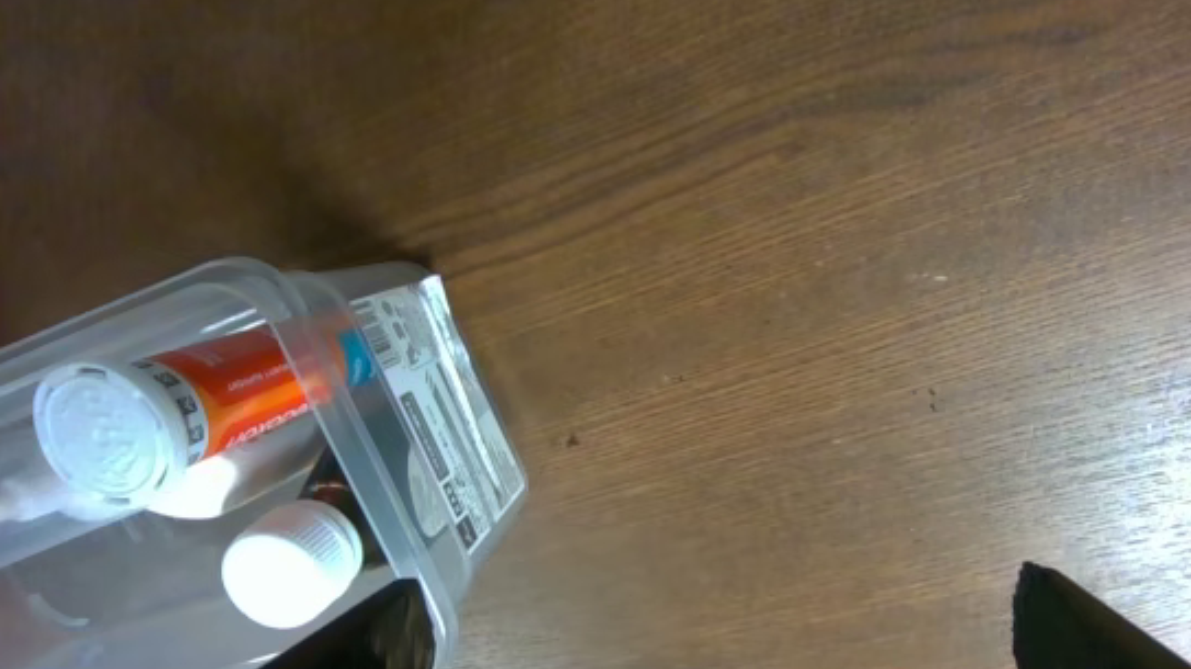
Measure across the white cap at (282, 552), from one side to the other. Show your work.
Real span: about 2.9 cm
Opposite edges: (254, 524), (332, 602)
Apparent span = sqrt((332 - 254)^2 + (602 - 524)^2) = 110 px
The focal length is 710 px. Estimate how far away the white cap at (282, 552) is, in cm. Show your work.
Distance = focal length * real span / apparent span = 710 * 2.9 / 110 = 18.7 cm
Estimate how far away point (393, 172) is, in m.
0.274
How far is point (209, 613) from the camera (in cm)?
34.8
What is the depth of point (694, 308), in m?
0.269
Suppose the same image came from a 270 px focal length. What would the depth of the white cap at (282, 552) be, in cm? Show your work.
Distance = focal length * real span / apparent span = 270 * 2.9 / 110 = 7.1 cm
